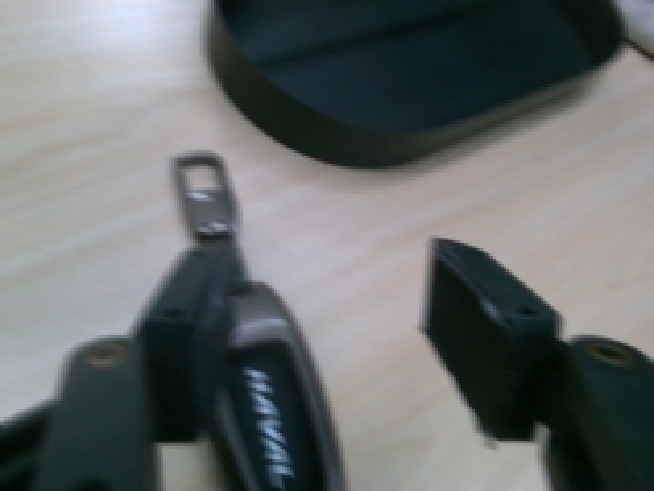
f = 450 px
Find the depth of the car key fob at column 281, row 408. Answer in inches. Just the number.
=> 5.4
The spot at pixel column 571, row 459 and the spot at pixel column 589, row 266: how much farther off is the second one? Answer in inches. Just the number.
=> 6.9
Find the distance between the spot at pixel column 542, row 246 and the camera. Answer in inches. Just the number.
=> 9.5
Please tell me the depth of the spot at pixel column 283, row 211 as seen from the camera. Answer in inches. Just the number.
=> 7.7
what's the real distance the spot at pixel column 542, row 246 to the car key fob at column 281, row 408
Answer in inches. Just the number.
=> 6.7
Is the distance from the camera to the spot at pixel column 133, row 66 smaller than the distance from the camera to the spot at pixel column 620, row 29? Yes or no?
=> yes
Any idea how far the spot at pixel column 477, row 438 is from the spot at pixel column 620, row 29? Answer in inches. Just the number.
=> 11.7
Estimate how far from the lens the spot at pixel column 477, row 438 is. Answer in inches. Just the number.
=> 7.1
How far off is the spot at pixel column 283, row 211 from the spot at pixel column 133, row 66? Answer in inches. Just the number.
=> 4.0
